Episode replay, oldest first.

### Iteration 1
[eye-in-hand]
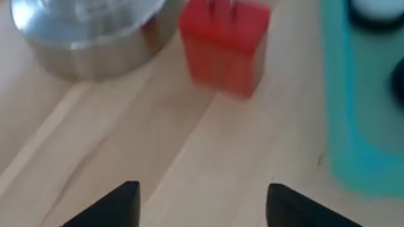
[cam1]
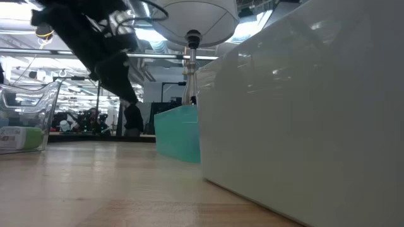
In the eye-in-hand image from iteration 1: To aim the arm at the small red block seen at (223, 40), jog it 0.019m to the right and 0.036m up.

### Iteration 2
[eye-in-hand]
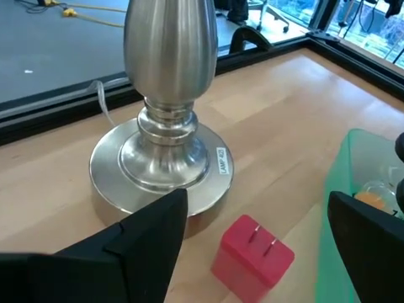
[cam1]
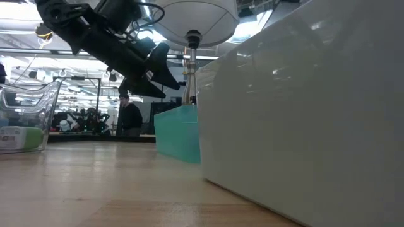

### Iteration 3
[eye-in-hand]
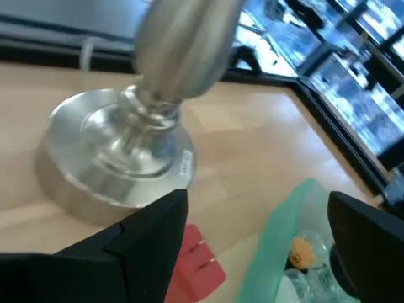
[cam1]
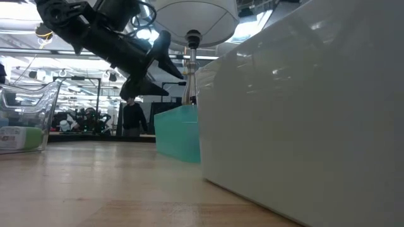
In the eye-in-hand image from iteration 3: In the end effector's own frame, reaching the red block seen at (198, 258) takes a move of 0.032m to the left, 0.071m down and 0.050m forward.
